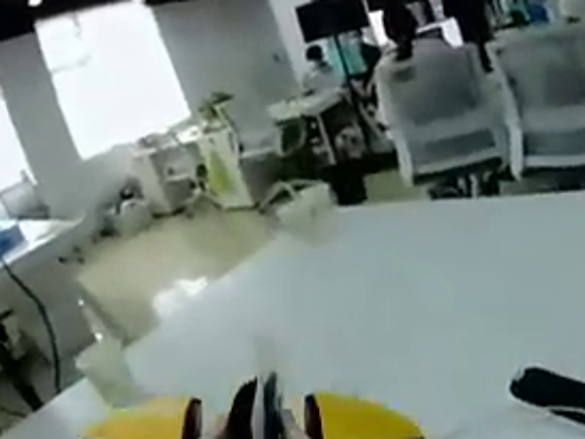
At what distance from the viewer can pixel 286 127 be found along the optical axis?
3602 millimetres

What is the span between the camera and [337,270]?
31.53 inches

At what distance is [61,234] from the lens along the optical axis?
1.980m

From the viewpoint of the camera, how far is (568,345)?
0.431 m

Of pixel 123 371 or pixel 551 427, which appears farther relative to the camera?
pixel 123 371

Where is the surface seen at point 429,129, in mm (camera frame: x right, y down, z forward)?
(592, -377, 1858)

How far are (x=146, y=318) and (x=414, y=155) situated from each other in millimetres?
1787

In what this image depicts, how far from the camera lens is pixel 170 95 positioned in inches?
204.49

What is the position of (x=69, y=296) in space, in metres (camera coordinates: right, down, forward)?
(-1.156, 0.423, 2.153)

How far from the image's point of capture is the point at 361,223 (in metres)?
0.965

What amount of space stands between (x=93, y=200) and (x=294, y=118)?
2.449 meters

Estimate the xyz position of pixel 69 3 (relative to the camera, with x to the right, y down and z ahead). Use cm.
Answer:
(-250.1, -244.1, 426.3)

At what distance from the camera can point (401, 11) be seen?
198.1cm

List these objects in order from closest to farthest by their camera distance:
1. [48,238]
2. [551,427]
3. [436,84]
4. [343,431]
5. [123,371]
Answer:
1. [343,431]
2. [551,427]
3. [123,371]
4. [436,84]
5. [48,238]

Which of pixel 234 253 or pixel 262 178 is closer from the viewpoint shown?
pixel 234 253

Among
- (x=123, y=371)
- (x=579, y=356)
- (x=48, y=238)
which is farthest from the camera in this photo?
(x=48, y=238)

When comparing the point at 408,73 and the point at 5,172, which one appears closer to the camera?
the point at 408,73

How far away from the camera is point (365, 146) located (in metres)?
4.042

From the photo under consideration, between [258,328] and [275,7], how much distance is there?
18.704ft

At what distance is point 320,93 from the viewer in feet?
13.279

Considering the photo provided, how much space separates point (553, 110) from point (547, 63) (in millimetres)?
181

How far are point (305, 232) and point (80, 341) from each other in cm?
181.9

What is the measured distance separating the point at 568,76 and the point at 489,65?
0.403 m
